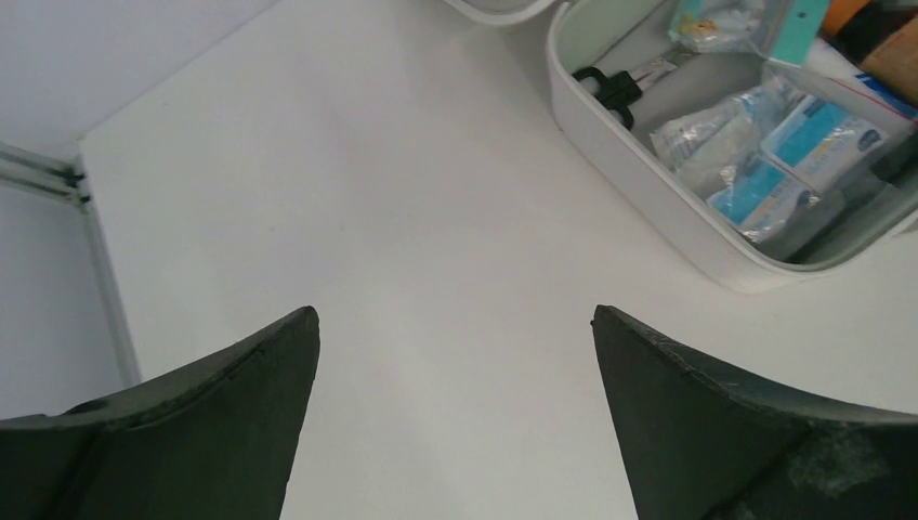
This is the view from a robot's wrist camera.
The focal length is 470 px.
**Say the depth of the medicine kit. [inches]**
~11.8in.

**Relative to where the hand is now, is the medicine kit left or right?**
Right.

